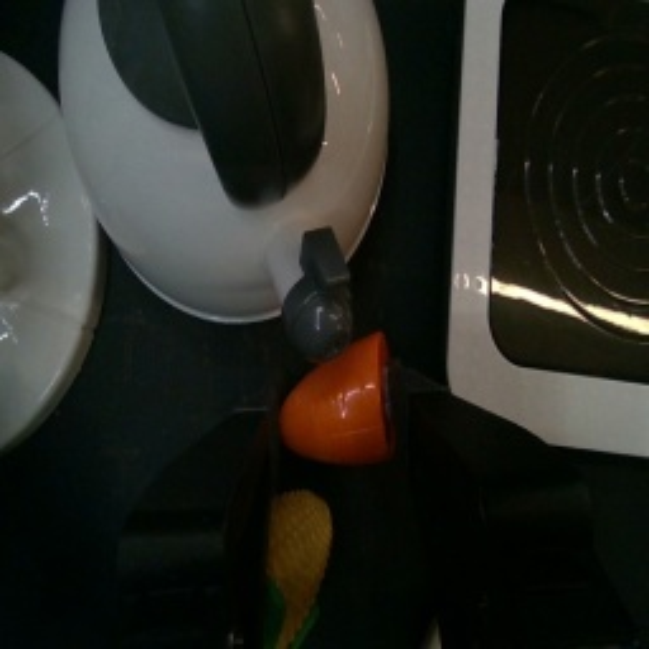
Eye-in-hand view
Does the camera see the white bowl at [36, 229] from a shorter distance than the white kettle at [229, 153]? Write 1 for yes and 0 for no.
0
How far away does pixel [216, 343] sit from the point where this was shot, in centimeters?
17.2cm
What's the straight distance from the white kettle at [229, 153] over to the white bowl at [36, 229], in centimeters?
12.3cm
